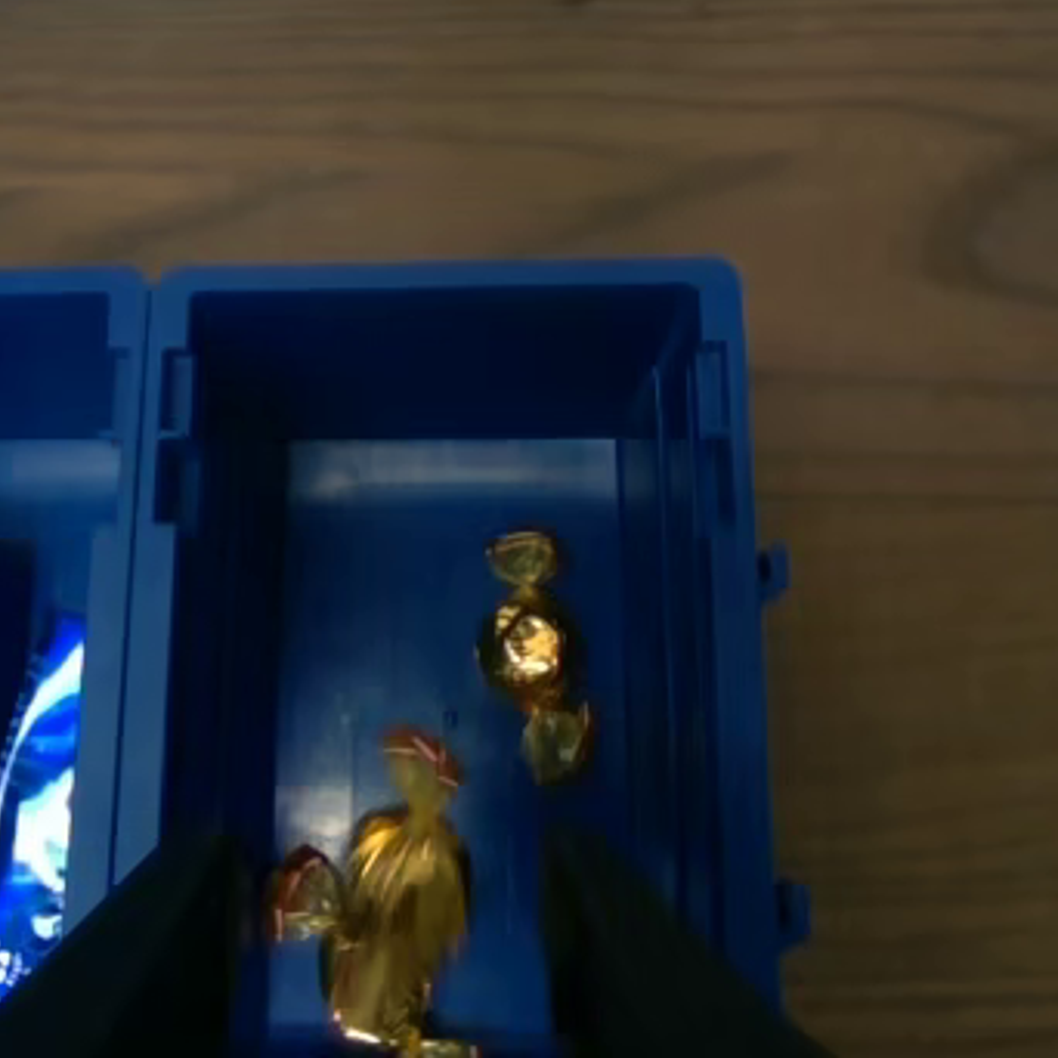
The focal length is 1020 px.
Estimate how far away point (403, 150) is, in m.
0.271
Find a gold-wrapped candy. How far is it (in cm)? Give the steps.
Pixel: (527, 641)
Endpoints: (508, 536), (549, 780)
Span in pixels = √((549 − 508)² + (780 − 536)²) = 247 px
Physical span ≈ 5.6 cm
Depth = focal length × physical span / span in pixels = 1020 × 5.6 / 247 = 23.1 cm
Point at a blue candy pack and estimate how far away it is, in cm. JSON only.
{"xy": [13, 929], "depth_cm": 20.1}
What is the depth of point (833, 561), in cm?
24.1
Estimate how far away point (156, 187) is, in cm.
27.1
